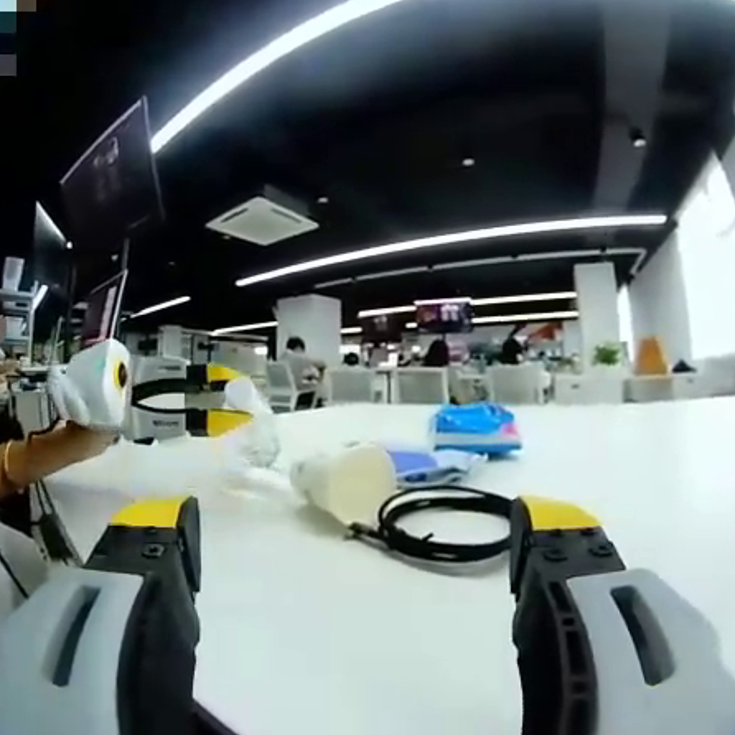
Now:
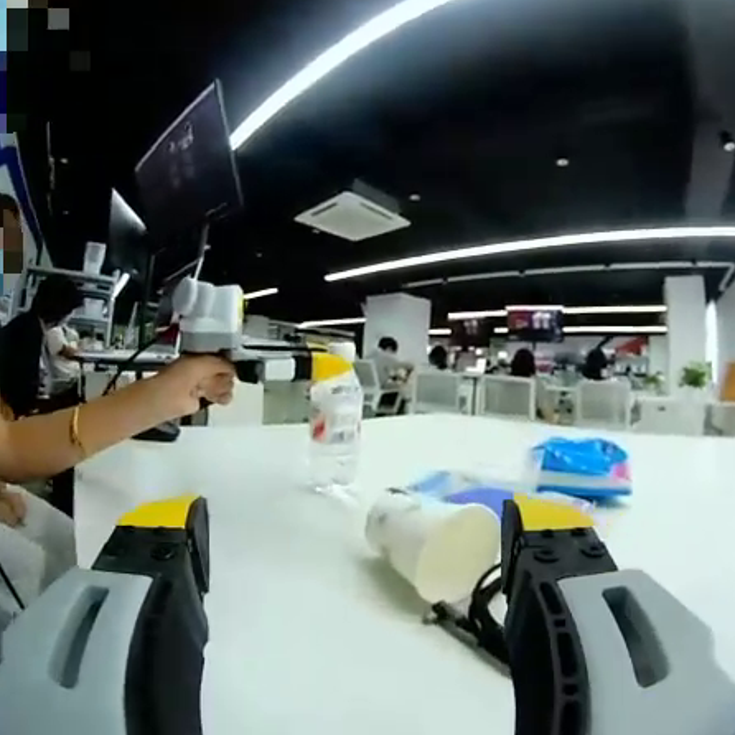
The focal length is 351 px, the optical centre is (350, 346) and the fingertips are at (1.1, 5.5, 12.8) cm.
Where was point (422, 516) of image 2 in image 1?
[330, 456]
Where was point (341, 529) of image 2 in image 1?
[276, 497]
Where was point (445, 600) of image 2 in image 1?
[359, 521]
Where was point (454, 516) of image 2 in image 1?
[351, 452]
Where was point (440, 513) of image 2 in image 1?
[342, 452]
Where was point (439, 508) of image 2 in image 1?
[342, 450]
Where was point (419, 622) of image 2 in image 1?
[340, 539]
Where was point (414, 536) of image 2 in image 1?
[321, 470]
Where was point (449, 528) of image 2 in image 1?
[350, 461]
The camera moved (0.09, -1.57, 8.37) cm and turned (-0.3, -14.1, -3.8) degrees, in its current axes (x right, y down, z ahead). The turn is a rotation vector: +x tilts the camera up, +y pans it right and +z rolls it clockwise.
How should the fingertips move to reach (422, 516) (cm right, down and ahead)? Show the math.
Match in image 1: (330, 456)
Lens distortion: too large to triangulate
Depth by eye ≈ 20.4 cm
Right of the camera ≈ 4.7 cm
Down from the camera ≈ 11.0 cm
From the fingertips = (right, down, depth) − fingertips = (4.7, 11.0, 20.4) − (1.1, 5.5, 12.8) = (3.6, 5.5, 7.6) cm
If I closed now, would that point be between the fingertips? no
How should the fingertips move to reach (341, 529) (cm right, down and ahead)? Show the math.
Match in image 1: (276, 497)
Lens distortion: too large to triangulate
Depth by eye ≈ 29.9 cm
Right of the camera ≈ -0.8 cm
Down from the camera ≈ 17.4 cm
From the fingertips = (right, down, depth) − fingertips = (-0.8, 17.4, 29.9) − (1.1, 5.5, 12.8) = (-1.9, 11.9, 17.1) cm
If I closed now, would that point be between the fingertips? no
